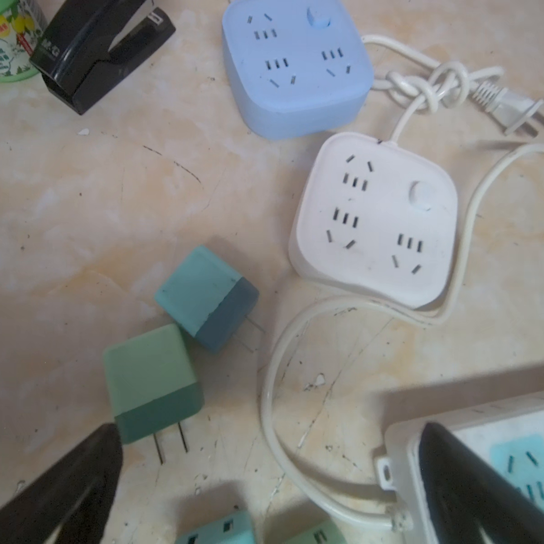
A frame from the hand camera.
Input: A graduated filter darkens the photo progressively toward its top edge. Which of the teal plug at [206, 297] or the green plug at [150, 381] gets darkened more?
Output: the teal plug
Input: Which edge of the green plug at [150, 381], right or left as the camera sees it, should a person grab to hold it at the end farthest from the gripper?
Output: left
